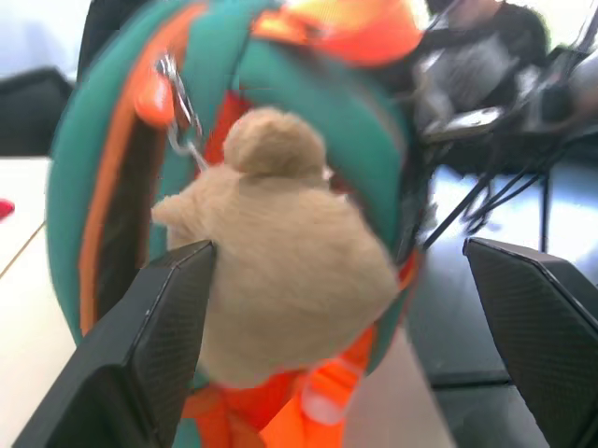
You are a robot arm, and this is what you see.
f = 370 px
**Question:** how far away is the spot at pixel (270,60) from the camera in this shot
(Unit: millimeters) Leave out the unit.
**Answer:** 137

**Question:** How far off is the spot at pixel (585,399) from whoever took this picture? (Unit: millimeters) Leave out the unit.
**Answer:** 61

**Question:** How far into the scene is the spot at pixel (338,274), counting from the camera? (Unit: millimeters) Leave out the unit.
**Answer:** 93

**Question:** Between the spot at pixel (270,60) and the spot at pixel (585,399), how far is it? (Unit: millimeters) Leave out the unit.
**Answer:** 132

**Question:** Distance from camera to the spot at pixel (362,233): does it exceed 200 millimeters?
**Answer:** No.

**Question:** At what distance from the camera does the spot at pixel (246,195) appear? (Unit: millimeters) Leave out the unit.
**Answer:** 99

